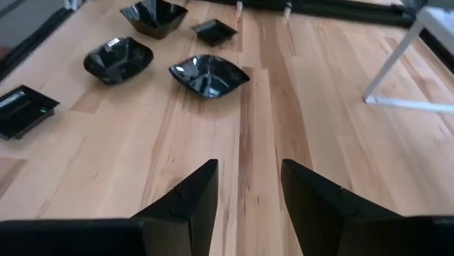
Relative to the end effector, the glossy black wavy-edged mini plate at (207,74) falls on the left.
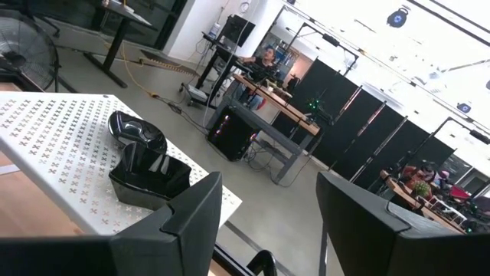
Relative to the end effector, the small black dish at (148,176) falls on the left.
